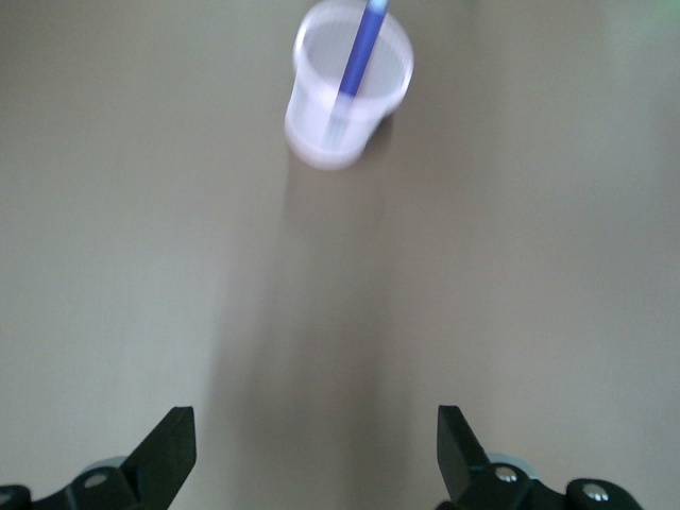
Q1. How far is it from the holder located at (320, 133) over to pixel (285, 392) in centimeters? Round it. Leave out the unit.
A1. 21

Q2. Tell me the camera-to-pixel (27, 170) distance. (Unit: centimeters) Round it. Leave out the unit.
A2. 32

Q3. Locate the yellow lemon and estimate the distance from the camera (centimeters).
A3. not in the image

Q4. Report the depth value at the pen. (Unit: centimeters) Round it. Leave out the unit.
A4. 27

